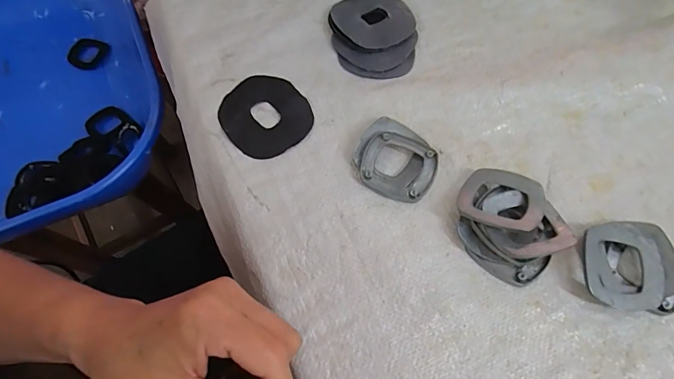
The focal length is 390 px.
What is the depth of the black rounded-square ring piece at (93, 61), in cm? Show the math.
Edges: (67, 54), (108, 53)
Physical span ≈ 7.2 cm
Apparent span = √((108 − 67)² + (54 − 53)²) = 41 px
Distance from the camera = focal length × physical span ÷ apparent span = 390 × 7.2 ÷ 41 = 68.5 cm
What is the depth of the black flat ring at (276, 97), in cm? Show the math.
Edges: (238, 83), (294, 145)
Physical span ≈ 7.6 cm
Apparent span = √((294 − 238)² + (145 − 83)²) = 84 px
Distance from the camera = focal length × physical span ÷ apparent span = 390 × 7.6 ÷ 84 = 35.3 cm
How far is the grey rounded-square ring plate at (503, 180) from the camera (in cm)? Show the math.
Edges: (460, 190), (544, 209)
Physical span ≈ 6.9 cm
Apparent span = √((544 − 460)² + (209 − 190)²) = 86 px
Distance from the camera = focal length × physical span ÷ apparent span = 390 × 6.9 ÷ 86 = 31.3 cm
